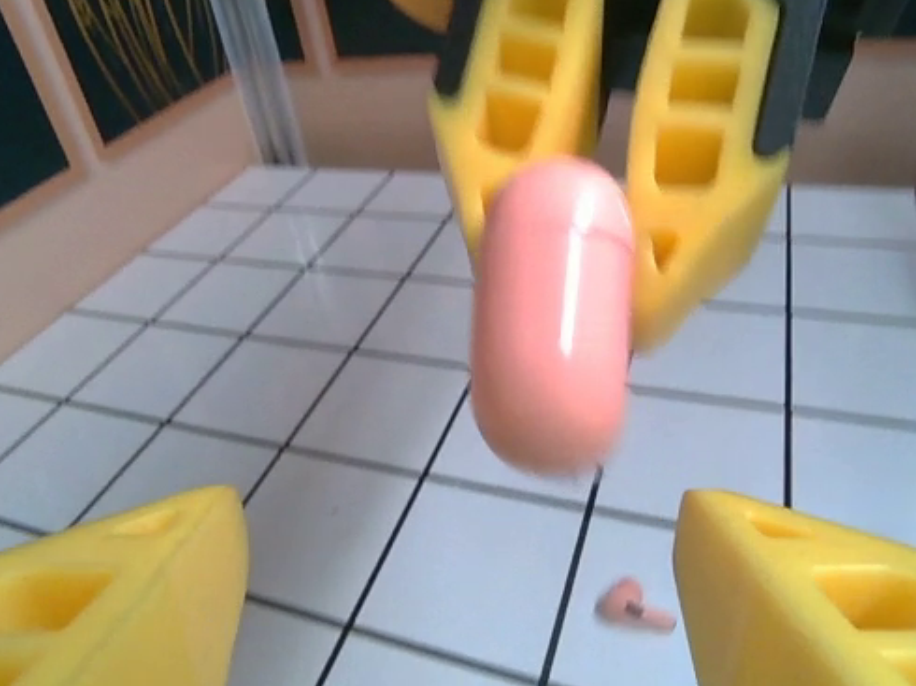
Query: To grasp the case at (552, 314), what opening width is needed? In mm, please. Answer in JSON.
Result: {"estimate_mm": 22}
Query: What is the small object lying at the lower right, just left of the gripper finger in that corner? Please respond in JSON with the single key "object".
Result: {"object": "earbud"}
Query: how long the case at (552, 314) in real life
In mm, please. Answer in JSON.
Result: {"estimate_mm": 43}
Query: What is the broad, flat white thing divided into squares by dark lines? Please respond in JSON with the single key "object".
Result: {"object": "tiled surface"}
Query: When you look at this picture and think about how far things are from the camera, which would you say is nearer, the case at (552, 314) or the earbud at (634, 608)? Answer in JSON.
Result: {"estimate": "case"}
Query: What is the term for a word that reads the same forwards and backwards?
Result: A palindrome
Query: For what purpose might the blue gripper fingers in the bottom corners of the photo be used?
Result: The gripper fingers in the bottom corners are yellow rather than blue, and they would be used for grasping objects.
